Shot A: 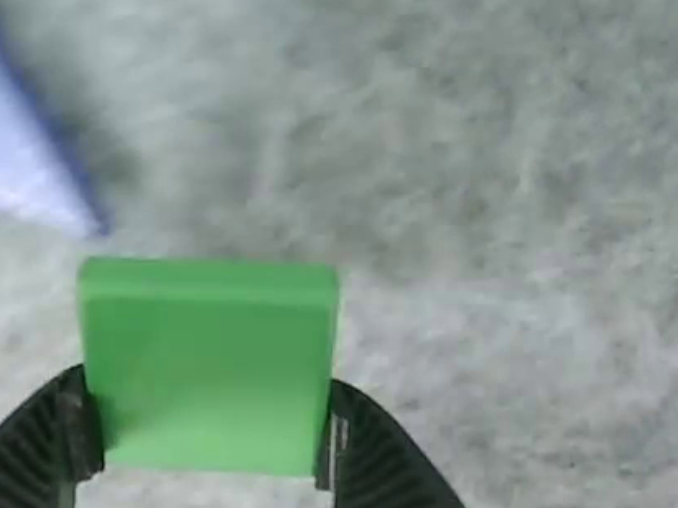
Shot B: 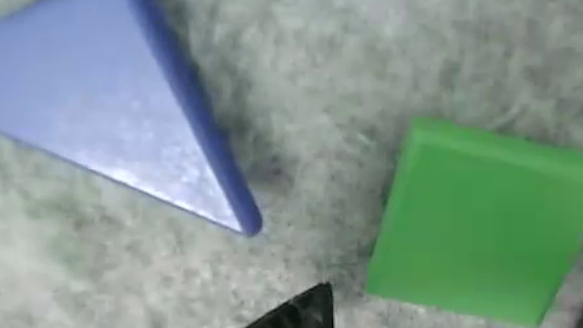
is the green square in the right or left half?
right
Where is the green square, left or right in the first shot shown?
left
